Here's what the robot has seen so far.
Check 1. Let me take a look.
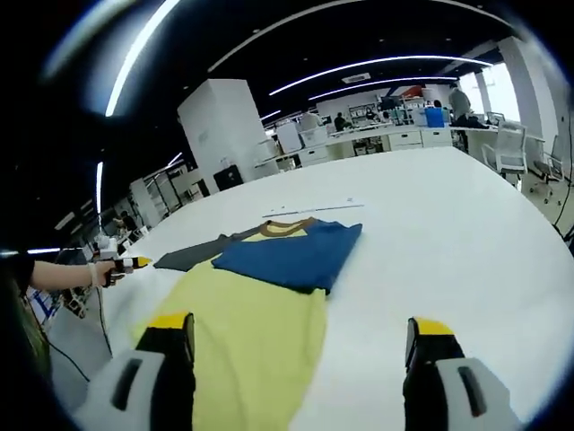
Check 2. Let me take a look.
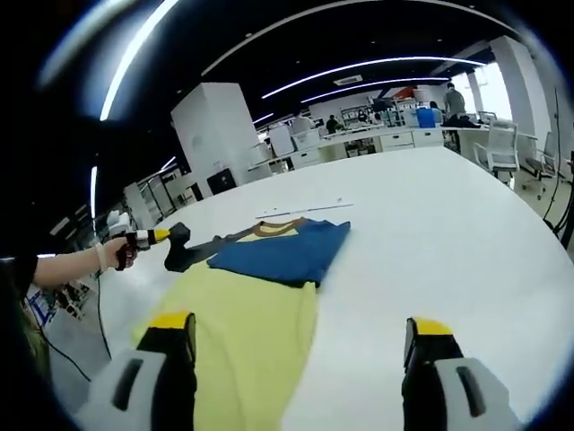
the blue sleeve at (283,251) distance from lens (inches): 13.2
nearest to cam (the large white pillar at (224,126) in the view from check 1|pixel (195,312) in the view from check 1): pixel (195,312) in the view from check 1
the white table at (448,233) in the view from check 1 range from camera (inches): 9.1
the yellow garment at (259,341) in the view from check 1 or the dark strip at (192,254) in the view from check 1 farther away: dark strip
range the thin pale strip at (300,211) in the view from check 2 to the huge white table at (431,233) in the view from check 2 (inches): 12.9
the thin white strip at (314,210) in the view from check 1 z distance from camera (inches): 18.8
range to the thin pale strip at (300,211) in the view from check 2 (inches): 19.6
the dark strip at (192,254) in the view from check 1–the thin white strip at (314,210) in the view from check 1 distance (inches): 14.6
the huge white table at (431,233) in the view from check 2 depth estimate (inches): 9.7
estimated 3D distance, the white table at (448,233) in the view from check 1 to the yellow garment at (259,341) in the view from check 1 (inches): 12.3
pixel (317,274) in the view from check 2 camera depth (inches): 9.8
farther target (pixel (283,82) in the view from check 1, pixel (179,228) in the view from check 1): pixel (283,82) in the view from check 1
